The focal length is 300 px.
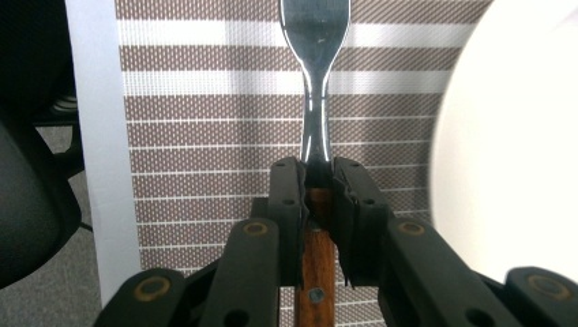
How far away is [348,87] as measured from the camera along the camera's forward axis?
0.149 metres

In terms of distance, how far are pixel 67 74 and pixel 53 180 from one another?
0.431ft

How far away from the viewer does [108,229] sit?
15.1 centimetres

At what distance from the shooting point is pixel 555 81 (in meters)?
0.150

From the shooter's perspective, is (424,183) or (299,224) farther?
(424,183)

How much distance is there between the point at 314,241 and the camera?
0.301 ft

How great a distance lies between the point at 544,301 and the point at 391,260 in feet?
0.087

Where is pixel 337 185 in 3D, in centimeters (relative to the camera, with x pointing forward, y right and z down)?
(9.2, 1.5, 0.7)

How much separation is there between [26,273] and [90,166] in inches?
2.22

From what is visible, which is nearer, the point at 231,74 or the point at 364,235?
the point at 364,235

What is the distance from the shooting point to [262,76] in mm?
144

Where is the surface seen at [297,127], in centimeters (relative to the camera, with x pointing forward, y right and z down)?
(15.0, 0.5, -1.8)

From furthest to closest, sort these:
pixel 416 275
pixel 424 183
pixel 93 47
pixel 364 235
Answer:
pixel 424 183
pixel 93 47
pixel 364 235
pixel 416 275

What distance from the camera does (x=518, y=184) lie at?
0.161 metres

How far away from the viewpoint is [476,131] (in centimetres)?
13.1

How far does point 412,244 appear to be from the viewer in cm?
6.5

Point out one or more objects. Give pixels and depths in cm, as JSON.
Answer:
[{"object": "brown wooden handle", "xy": [316, 266], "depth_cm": 9.0}]

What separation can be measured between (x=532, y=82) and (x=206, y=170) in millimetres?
170
